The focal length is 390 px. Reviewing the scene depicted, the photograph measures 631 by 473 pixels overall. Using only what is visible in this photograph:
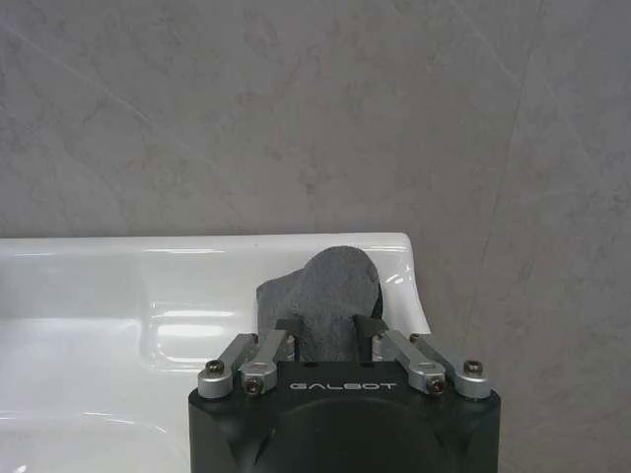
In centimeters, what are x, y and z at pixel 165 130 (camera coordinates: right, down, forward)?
(-10.9, -8.2, 28.7)

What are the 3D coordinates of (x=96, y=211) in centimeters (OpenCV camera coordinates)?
(-17.8, -2.4, 31.8)

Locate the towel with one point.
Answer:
(330, 296)

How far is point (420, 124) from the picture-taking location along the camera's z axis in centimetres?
29.0

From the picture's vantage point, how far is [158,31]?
0.255 meters

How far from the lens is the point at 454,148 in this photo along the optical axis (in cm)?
30.0

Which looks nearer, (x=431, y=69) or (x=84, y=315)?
(x=431, y=69)

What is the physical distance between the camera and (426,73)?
272 millimetres

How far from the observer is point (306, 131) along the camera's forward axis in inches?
11.45

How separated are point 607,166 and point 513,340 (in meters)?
0.192

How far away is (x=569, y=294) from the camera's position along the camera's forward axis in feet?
1.223

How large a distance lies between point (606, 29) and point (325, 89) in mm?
196

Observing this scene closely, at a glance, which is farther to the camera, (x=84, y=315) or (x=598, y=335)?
(x=598, y=335)

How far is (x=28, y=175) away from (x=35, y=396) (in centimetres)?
16.8

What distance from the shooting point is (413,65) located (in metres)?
0.270

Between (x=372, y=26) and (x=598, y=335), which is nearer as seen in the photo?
(x=372, y=26)

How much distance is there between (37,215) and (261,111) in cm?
20.9

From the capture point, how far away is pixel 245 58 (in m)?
0.265
